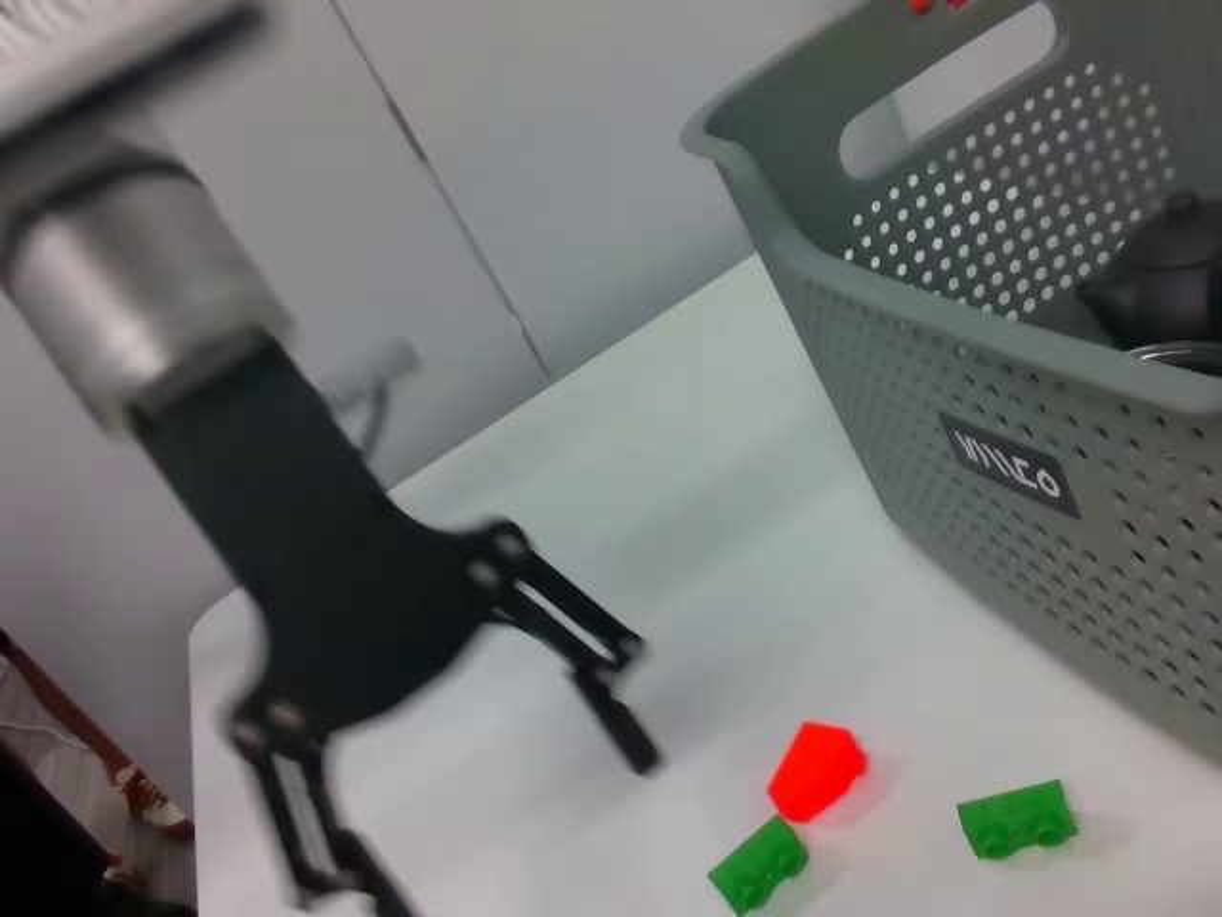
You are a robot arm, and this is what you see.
I want to know how far the red block is from the camera.
Answer:
400 mm
Planning a pinch grasp: is the red block narrower than the 10 mm finger gap?
Answer:
No
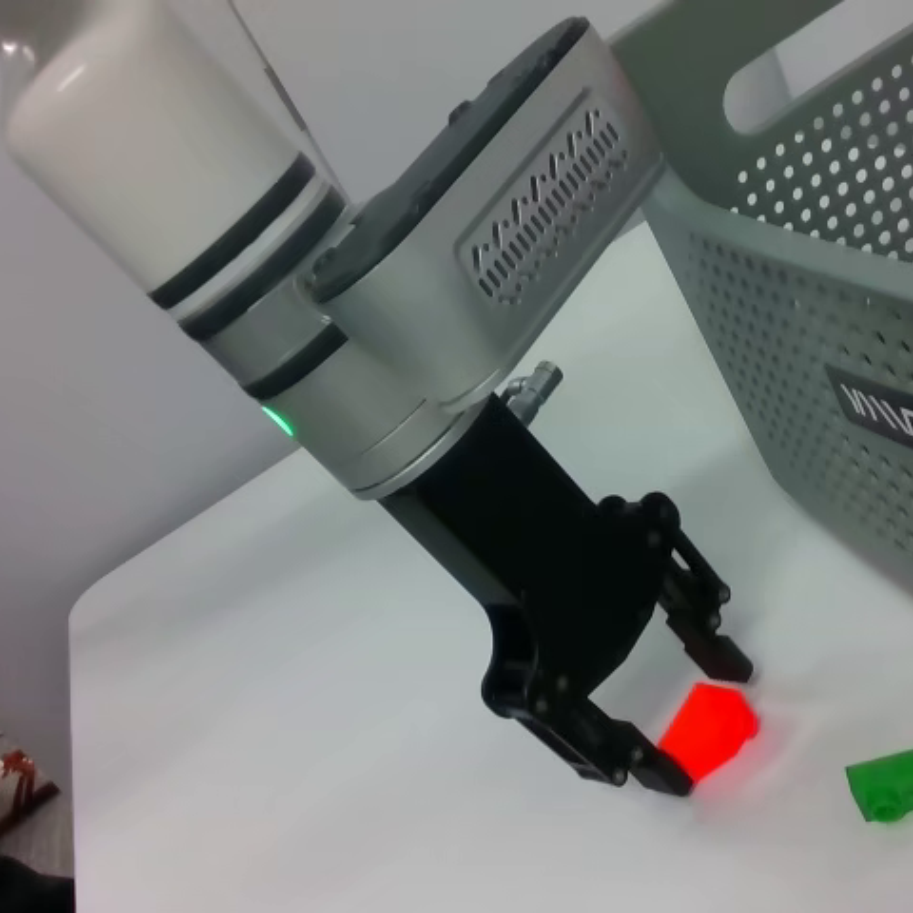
I want to know how far the red block is from the camera.
Answer:
390 mm
